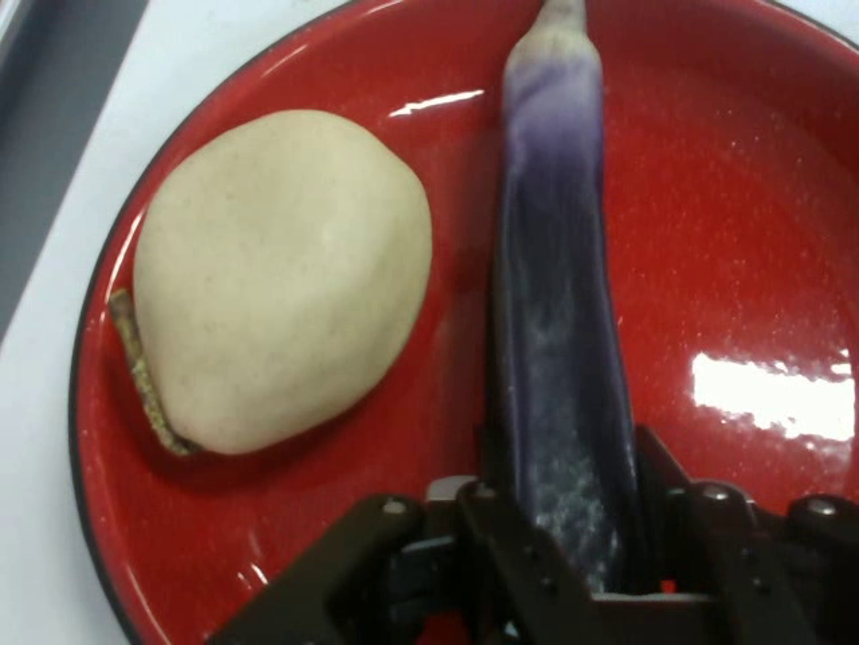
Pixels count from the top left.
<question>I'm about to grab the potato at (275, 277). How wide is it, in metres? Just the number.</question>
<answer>0.083</answer>
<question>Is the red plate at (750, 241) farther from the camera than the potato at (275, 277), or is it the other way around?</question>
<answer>red plate</answer>
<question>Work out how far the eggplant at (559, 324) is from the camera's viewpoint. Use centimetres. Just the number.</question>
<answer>18.8</answer>
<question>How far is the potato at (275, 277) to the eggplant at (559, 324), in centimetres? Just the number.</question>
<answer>6.6</answer>
